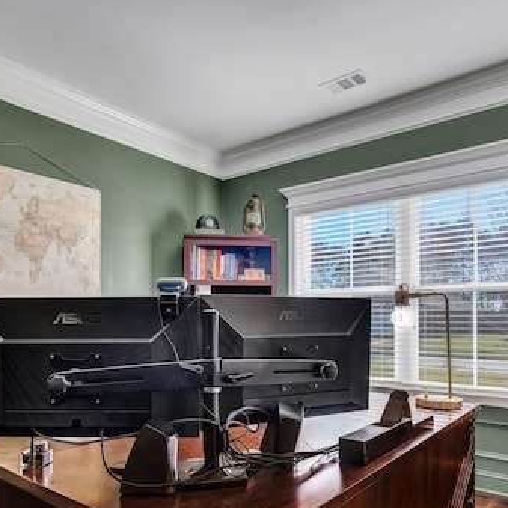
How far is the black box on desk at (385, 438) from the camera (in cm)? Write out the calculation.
Endpoints: (338, 457), (431, 416)
Physical size ≈ 25.6 cm
Size in the image = √((431 − 338)² + (457 − 416)²) = 102 px
Focal length ≈ 460 px
Depth = focal length × physical size / size in the image = 460 × 25.6 / 102 = 115.5 cm
